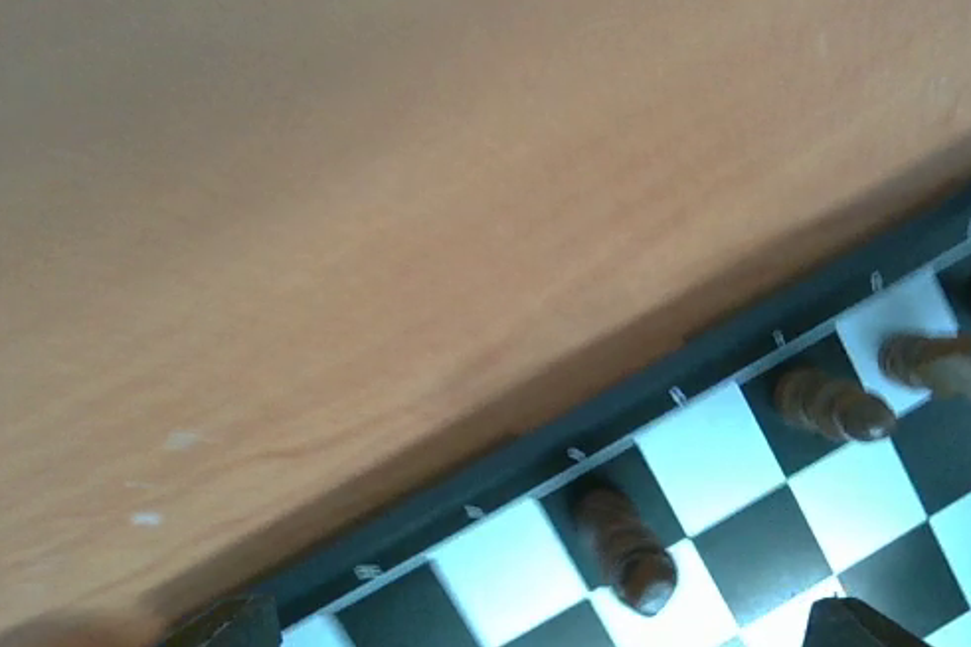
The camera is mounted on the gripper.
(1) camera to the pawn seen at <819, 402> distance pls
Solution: 19 cm
